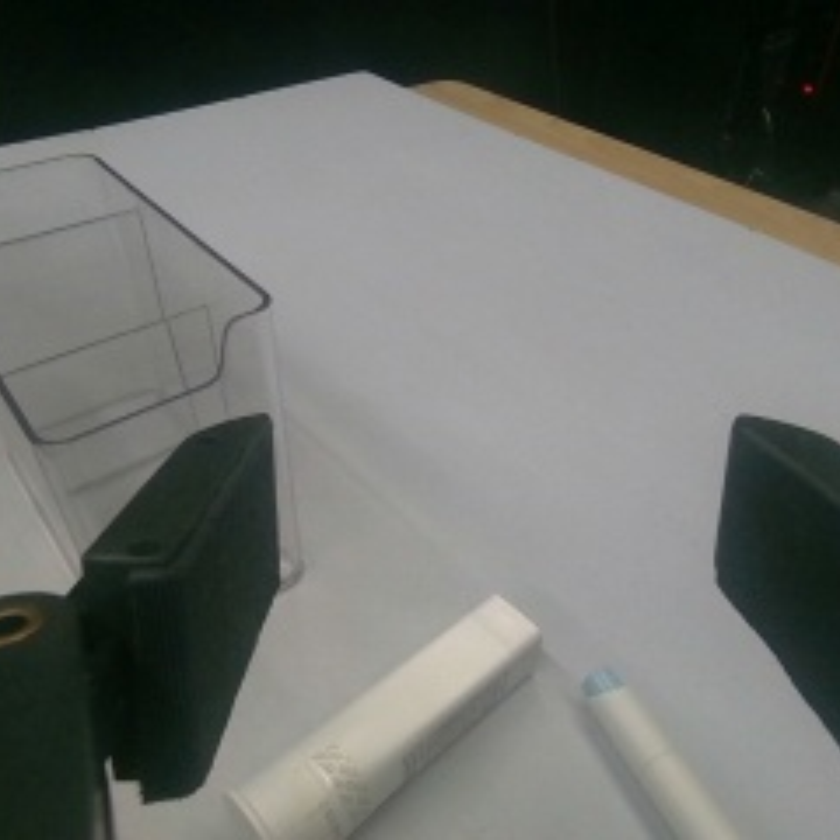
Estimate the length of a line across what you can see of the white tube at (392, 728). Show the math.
Physical size ≈ 2.3 cm
Edges: (364, 692), (421, 767)
Size in pixels = sqrt((421 - 364)^2 + (767 - 692)^2) = 94 px
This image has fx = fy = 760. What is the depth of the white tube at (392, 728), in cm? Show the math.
Depth = focal length * physical size / size in pixels = 760 * 2.3 / 94 = 18.6 cm
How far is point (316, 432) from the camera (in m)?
0.303
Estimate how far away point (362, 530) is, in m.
0.263
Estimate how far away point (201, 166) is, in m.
0.517
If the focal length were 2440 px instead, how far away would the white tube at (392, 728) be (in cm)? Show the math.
Depth = focal length * physical size / size in pixels = 2440 * 2.3 / 94 = 59.7 cm
